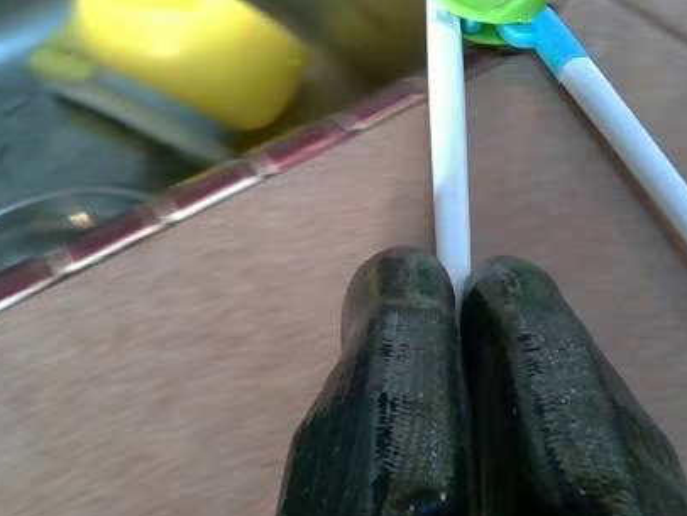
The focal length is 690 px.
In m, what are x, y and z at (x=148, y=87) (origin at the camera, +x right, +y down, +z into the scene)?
(-0.081, -0.071, 0.288)

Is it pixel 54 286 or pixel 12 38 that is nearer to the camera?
pixel 54 286

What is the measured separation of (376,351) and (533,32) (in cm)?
10.5

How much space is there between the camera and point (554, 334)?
0.073m

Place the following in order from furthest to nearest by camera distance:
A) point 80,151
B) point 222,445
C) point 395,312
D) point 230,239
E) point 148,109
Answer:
point 80,151 > point 148,109 > point 230,239 > point 222,445 > point 395,312

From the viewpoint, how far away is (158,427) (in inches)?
4.07

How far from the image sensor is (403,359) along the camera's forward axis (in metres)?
0.067

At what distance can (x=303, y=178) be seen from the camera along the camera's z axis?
0.129 meters

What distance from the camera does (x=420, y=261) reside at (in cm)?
9.8

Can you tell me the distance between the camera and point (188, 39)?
0.892 ft

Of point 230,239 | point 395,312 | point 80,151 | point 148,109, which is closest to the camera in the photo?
point 395,312

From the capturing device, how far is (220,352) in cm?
10.9

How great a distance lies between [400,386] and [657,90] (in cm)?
10.2

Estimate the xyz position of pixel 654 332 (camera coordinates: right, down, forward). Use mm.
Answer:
(48, 12, 102)

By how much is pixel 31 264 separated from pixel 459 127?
0.266 feet

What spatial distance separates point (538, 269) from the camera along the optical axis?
0.100m

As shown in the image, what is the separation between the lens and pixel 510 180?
0.123 m

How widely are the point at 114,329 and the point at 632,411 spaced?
0.081 m

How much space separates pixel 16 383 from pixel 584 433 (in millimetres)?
87

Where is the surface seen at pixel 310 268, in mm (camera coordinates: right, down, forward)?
(-5, 2, 117)

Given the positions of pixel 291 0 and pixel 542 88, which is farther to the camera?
pixel 291 0

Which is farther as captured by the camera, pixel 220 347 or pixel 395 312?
pixel 220 347

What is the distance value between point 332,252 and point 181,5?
0.186m
